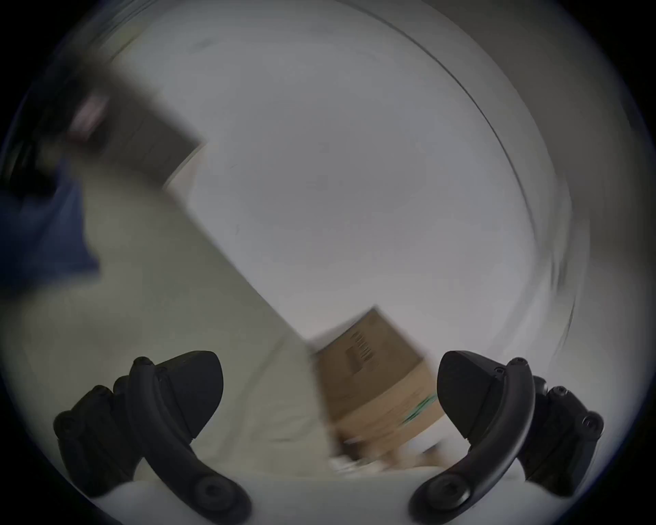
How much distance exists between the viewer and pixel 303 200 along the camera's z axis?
1.06m

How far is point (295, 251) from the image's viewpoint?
110.0 centimetres

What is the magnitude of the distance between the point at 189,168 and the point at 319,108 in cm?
90.0

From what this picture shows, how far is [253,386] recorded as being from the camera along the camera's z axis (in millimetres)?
497

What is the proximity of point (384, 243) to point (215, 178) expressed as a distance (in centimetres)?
110.7

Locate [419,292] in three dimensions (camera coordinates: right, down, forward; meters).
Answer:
(0.643, 0.208, 1.255)

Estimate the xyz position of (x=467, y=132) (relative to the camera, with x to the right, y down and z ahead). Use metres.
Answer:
(1.195, -1.117, 1.124)

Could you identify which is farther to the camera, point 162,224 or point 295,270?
point 295,270

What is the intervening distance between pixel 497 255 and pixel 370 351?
1.46 metres

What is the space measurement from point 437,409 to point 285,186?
4.943ft

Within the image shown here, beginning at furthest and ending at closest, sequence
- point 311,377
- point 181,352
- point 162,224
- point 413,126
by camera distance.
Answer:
point 413,126 > point 311,377 > point 162,224 > point 181,352

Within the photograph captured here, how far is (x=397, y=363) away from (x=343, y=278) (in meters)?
0.59

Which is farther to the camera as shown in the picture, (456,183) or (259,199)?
(456,183)

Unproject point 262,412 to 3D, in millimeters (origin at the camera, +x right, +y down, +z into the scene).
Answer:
(-192, 438, 440)

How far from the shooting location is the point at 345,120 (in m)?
1.01

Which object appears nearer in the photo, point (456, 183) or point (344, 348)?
point (344, 348)

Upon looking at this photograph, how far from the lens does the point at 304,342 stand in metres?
1.20

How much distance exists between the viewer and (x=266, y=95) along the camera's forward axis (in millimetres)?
908

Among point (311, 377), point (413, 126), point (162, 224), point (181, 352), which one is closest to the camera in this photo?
point (181, 352)

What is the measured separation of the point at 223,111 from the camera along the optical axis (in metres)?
0.88

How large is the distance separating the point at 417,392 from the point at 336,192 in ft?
3.69

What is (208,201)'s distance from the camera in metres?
0.97

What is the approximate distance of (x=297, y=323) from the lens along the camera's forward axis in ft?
3.83
